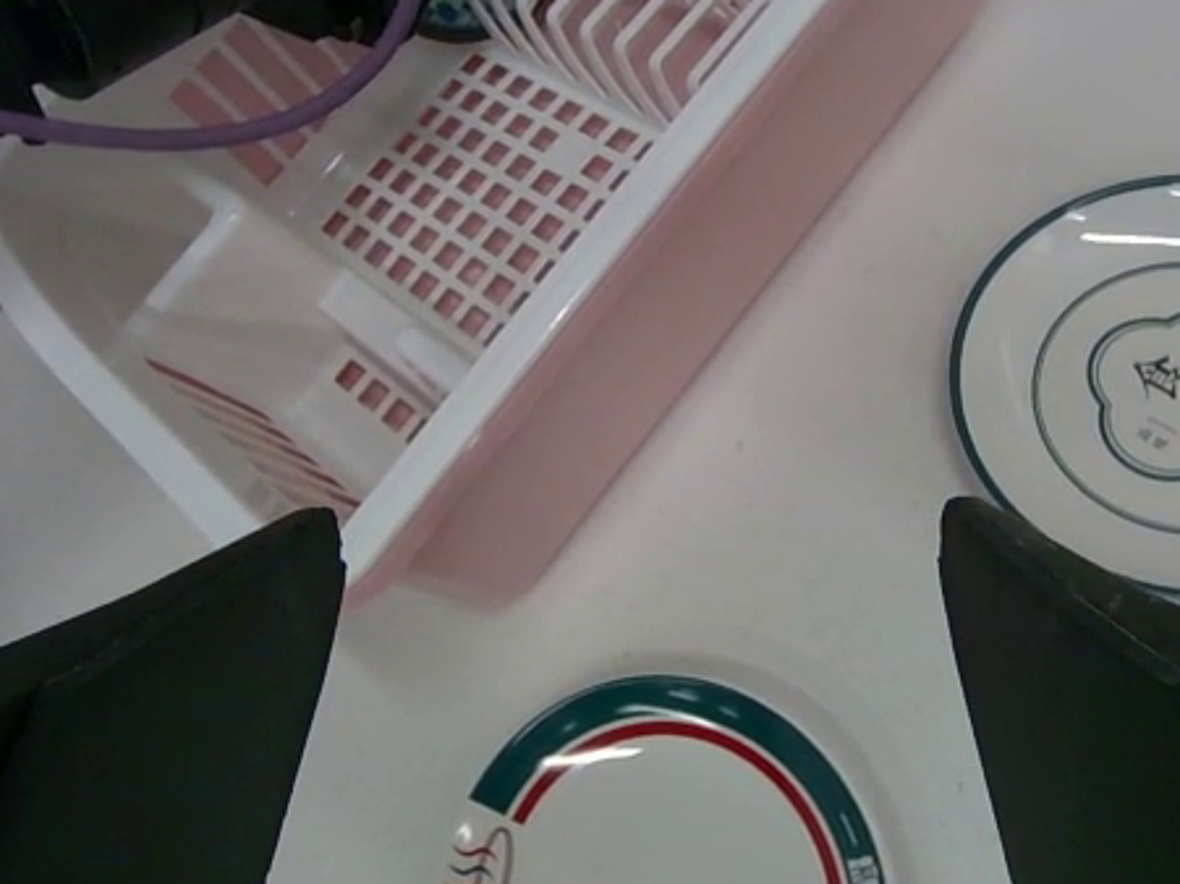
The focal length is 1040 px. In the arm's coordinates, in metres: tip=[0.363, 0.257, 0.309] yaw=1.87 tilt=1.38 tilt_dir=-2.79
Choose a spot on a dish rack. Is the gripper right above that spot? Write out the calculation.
Dish rack: pixel (422, 312)
Where the gripper would land: (870, 786)
Gap right in the image ≈ -0.194 m
Gap up in the image ≈ 0.226 m
Image right, in the arm's axes = (cos(yaw), sin(yaw)) = (cos(1.87), sin(1.87)) = (-0.295, 0.956)
Image up, in the arm's axes = (-sin(yaw), cos(yaw)) = (-0.956, -0.295)
Move = gap right × image right + gap up × image up = -0.194 × (-0.295, 0.956) + 0.226 × (-0.956, -0.295) = (-0.159, -0.252) m
Goal = tip + move = (0.363, 0.257) + (-0.159, -0.252) = (0.204, 0.005) m
Length of the move = √((-0.159)² + (-0.252)²) = 0.298 m
Lined up (within 0.02 m)? 0.298 ≥ 0.02, so no
